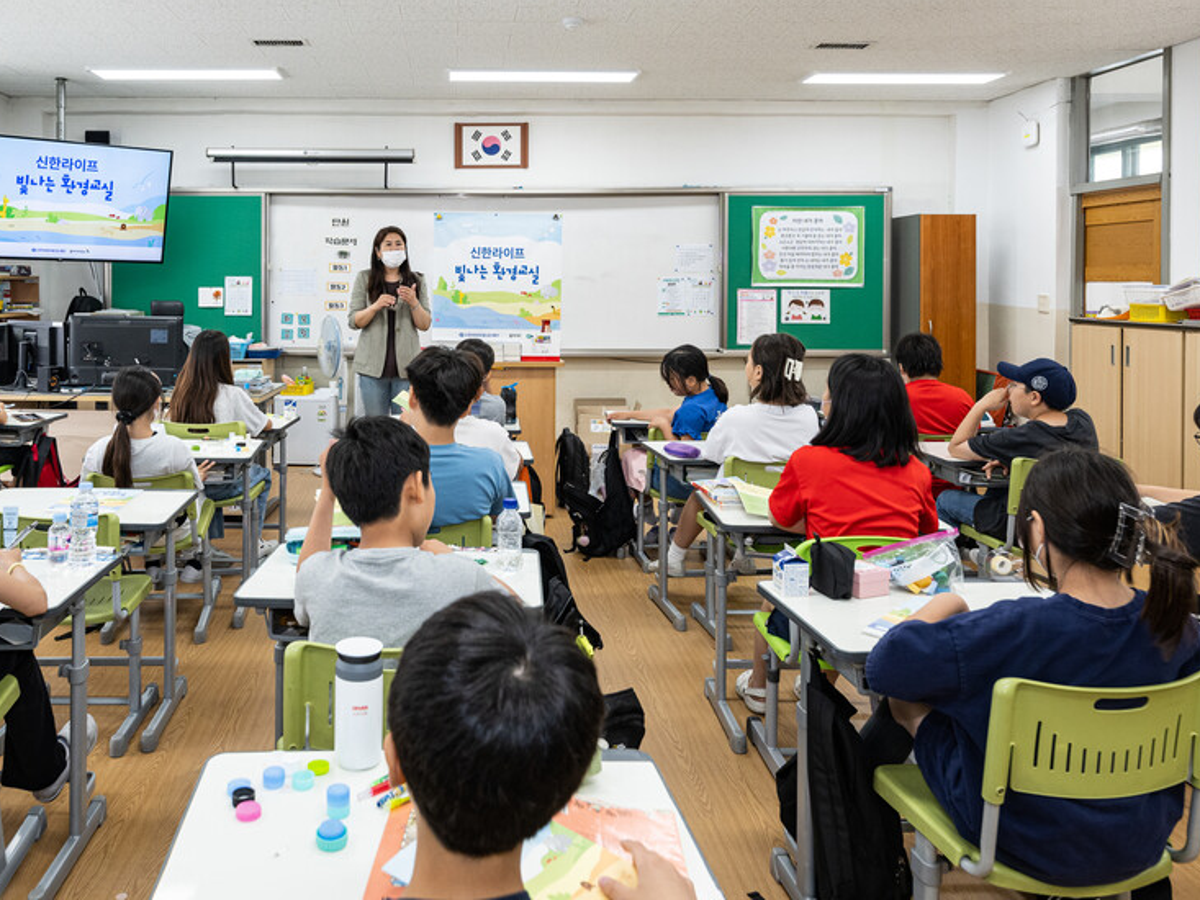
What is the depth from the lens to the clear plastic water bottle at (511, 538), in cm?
281.2
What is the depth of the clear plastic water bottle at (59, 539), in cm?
267.2
